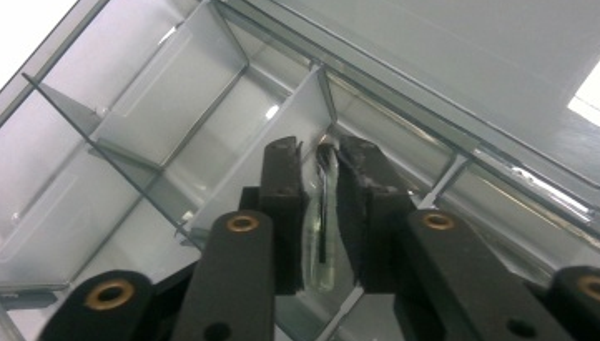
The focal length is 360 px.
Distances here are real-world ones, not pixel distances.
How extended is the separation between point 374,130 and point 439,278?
8.9 centimetres

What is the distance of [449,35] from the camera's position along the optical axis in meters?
0.145

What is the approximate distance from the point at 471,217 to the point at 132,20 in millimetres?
183

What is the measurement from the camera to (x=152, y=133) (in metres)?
0.140

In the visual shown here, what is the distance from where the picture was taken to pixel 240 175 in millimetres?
100

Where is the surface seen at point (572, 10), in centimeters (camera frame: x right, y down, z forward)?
(10.2, -6.0, 13.7)

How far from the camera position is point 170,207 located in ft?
0.497

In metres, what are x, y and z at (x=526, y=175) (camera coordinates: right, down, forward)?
(0.078, 0.002, 0.126)

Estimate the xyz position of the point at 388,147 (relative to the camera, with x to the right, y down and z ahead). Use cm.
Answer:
(3.3, -0.9, 13.8)

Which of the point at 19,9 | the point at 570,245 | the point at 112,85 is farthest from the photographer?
the point at 19,9

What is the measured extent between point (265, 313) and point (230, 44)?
0.118 metres

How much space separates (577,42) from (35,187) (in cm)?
23.8

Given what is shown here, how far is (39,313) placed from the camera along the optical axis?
0.151m

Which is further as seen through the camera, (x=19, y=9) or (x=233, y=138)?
(x=19, y=9)

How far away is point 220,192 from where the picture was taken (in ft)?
0.339

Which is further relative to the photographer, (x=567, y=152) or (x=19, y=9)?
(x=19, y=9)

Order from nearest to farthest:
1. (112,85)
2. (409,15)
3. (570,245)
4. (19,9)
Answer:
(570,245)
(409,15)
(112,85)
(19,9)

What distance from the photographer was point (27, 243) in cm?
12.1

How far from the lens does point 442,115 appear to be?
137 millimetres

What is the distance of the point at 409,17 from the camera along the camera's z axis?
15.1 centimetres

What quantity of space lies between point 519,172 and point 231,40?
0.116 meters

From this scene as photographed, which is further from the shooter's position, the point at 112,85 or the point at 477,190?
the point at 112,85

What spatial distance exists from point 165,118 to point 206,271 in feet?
0.316
